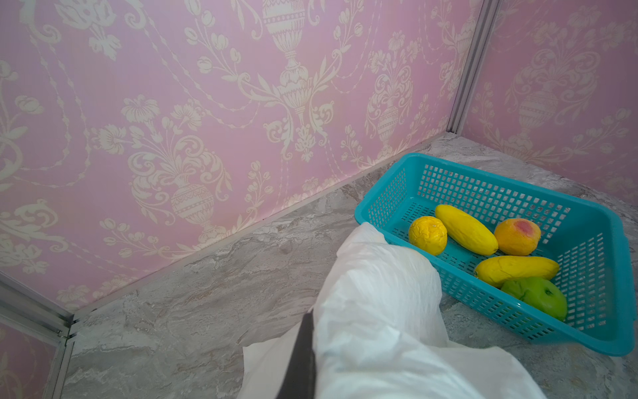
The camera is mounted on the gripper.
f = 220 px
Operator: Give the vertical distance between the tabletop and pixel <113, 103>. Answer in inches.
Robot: ~12.9 inches
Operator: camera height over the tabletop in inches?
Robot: ~16.3 inches
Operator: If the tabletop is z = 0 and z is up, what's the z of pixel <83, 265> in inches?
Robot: ~3.1 inches
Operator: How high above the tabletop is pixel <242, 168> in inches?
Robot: ~5.8 inches
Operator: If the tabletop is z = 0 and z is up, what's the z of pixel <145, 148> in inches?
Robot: ~9.9 inches
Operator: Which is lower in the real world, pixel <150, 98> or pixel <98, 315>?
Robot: pixel <98, 315>
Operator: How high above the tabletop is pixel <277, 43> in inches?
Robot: ~14.1 inches
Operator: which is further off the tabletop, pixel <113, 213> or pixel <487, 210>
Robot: pixel <113, 213>
